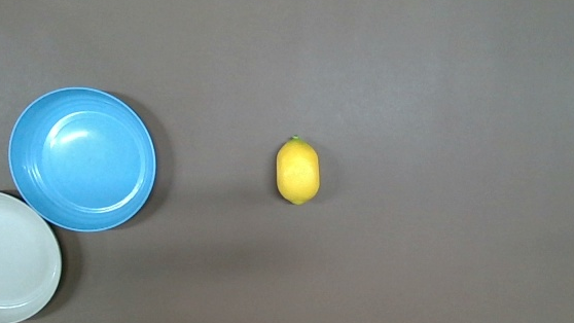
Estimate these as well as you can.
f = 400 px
What's the real length of the lemon, longest dimension?
About 91 mm.
What's the blue plate's width?
About 195 mm.
Is the lemon more than 20 mm in width?
Yes.
Depth estimate for the lemon, please.
About 514 mm.
Say the depth of the blue plate.
About 553 mm.
